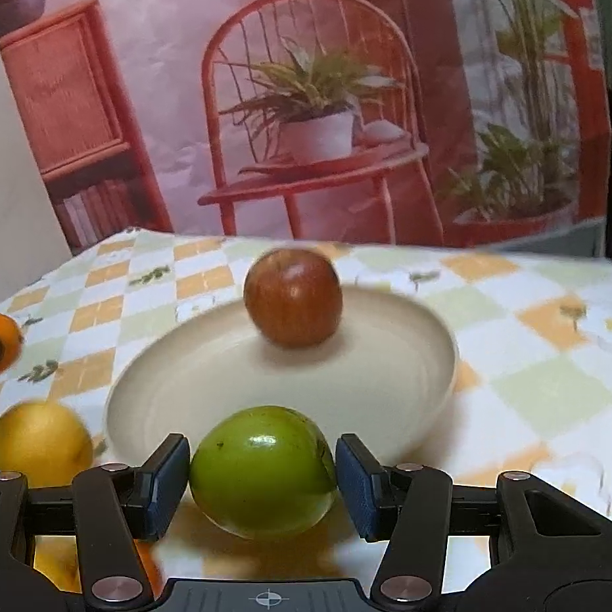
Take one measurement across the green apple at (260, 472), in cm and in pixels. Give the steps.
True size ≈ 3.8 cm
Edge pixels: (248, 409), (274, 539)
Size in the image = sqrt((274 - 248)^2 + (539 - 409)^2) = 133 px
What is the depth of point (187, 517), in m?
0.22
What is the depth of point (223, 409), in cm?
28.4
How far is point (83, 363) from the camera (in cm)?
38.6
